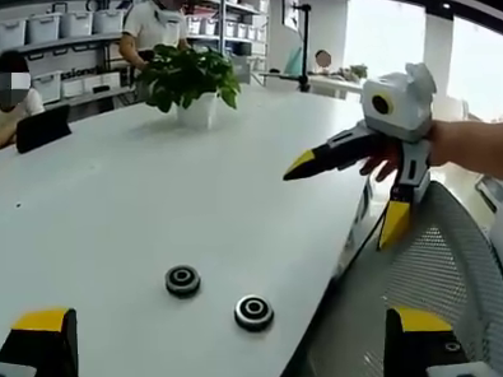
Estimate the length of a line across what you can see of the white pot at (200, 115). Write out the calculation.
Actual span ≈ 13.3 cm
Edge pixels: (177, 110), (214, 110)
Span in pixels = 214 - 177 = 37 px
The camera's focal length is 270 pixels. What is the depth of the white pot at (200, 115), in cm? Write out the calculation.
Distance = focal length · actual span / span in pixels = 270 · 13.3 / 37 = 97.1 cm
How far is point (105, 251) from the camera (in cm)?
36.8
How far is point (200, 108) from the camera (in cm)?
90.2
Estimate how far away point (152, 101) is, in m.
0.866
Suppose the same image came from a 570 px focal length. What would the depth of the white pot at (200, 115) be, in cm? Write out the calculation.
Distance = focal length · actual span / span in pixels = 570 · 13.3 / 37 = 204.9 cm
